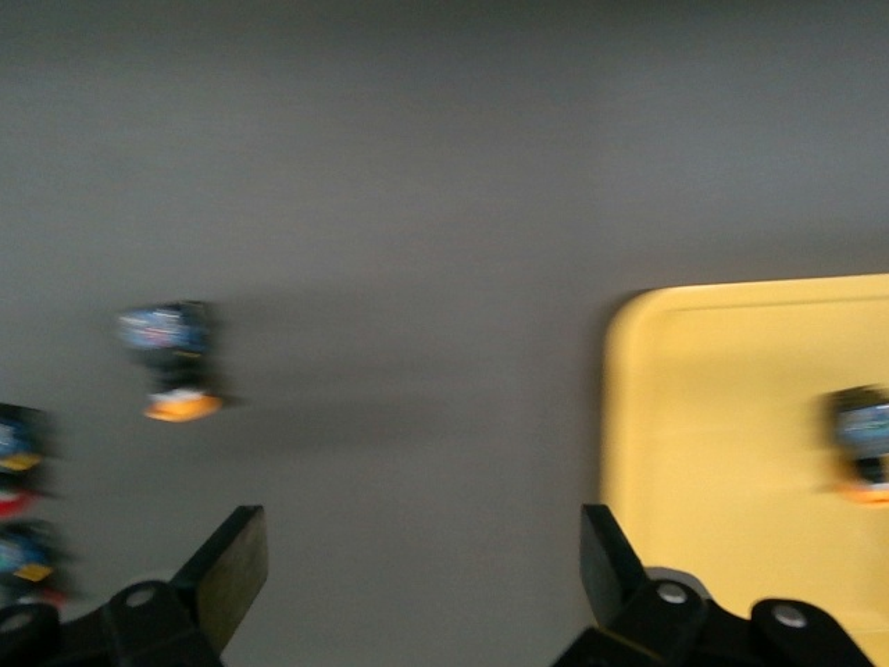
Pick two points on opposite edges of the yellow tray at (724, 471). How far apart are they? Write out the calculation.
Real size ~ 17.8 cm
Opposite edges: (603, 469), (843, 469)
Apparent size = 843 - 603 = 240 px
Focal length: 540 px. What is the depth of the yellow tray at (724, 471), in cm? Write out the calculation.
Distance = focal length * real size / apparent size = 540 * 17.8 / 240 = 40.0 cm
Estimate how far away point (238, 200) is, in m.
0.352
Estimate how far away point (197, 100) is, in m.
0.335
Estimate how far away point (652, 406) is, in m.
0.383
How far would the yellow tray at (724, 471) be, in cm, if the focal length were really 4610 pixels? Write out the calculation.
Distance = focal length * real size / apparent size = 4610 * 17.8 / 240 = 341.9 cm
